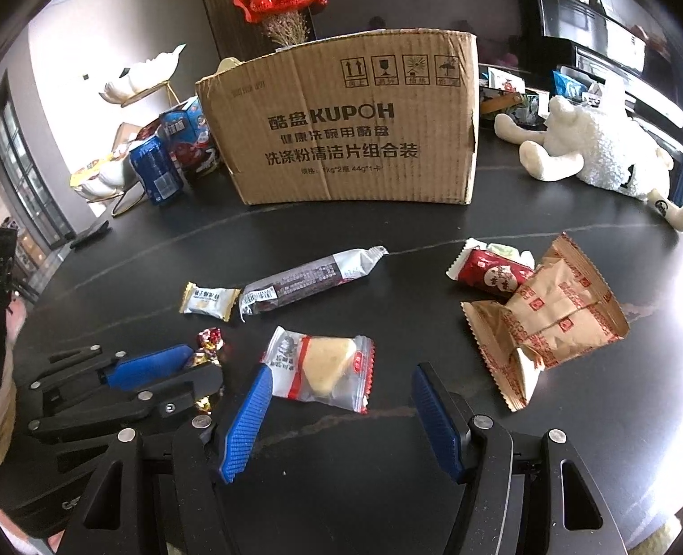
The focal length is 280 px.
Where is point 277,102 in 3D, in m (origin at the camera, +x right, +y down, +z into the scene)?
(-0.051, -0.141, 0.185)

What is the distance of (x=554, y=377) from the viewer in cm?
11.2

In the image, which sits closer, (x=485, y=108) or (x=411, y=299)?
(x=411, y=299)

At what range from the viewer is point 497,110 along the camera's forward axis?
1.089ft

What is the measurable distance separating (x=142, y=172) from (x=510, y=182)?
490 mm

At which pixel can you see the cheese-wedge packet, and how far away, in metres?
(324, 369), 0.136 metres

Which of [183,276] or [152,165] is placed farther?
[152,165]

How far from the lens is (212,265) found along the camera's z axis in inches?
8.98

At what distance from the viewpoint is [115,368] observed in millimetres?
106

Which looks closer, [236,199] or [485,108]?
[236,199]

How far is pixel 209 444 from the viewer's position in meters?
0.064

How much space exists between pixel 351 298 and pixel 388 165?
11.5 centimetres

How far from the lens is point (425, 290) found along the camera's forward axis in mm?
169

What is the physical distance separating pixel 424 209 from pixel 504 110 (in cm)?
30.3

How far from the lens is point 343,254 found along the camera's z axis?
0.179 m

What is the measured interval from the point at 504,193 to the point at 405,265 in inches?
5.77

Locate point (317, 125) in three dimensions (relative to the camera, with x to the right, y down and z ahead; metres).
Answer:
(-0.019, -0.122, 0.196)

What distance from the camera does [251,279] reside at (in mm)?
206
